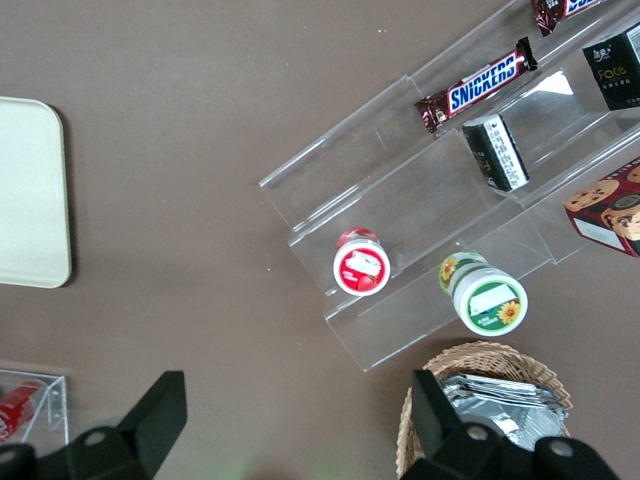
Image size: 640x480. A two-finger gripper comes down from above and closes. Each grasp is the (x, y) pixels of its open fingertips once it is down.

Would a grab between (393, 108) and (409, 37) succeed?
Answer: No

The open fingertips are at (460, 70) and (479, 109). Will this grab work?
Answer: Yes

